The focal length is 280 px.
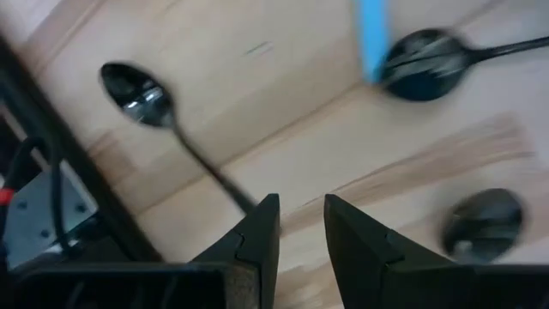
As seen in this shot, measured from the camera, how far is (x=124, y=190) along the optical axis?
23.3 centimetres

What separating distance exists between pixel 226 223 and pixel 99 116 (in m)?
0.131

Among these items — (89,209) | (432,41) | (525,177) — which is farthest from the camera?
(89,209)

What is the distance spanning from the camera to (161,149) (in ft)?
0.702

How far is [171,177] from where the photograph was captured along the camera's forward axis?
219 mm

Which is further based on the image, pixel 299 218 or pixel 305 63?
pixel 299 218

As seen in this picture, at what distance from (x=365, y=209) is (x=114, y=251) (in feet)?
0.635

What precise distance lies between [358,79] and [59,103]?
0.761 feet

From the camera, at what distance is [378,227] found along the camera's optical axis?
7.5cm

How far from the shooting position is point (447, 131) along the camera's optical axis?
16.9cm

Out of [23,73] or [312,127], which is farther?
[23,73]

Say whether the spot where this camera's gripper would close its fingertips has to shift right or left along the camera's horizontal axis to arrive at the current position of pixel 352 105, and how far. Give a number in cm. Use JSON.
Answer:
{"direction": "right", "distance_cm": 3.8}

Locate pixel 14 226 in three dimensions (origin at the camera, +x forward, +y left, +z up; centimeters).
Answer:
(21.8, 20.8, -5.5)

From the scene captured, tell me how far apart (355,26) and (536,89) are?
0.107m

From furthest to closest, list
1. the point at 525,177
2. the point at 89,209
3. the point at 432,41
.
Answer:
the point at 89,209
the point at 525,177
the point at 432,41

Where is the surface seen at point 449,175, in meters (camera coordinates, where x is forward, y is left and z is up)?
(0.176, -0.110, -0.012)

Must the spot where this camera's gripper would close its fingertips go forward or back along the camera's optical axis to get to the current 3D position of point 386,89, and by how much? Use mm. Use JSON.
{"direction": "forward", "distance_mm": 42}

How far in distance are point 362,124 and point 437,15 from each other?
0.235 ft

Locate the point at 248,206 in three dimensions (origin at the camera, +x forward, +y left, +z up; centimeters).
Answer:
(21.2, 2.2, -3.8)

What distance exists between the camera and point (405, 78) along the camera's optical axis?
0.145 metres

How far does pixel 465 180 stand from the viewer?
0.572ft

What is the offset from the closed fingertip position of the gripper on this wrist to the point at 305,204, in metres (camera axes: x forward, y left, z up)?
(0.092, -0.011, -0.015)

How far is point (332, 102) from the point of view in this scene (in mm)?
178

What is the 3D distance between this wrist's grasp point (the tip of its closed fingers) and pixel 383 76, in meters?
0.086

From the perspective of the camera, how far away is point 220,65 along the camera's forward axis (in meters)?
0.187

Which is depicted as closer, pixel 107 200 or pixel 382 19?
pixel 382 19

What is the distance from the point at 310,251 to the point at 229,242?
15.8cm
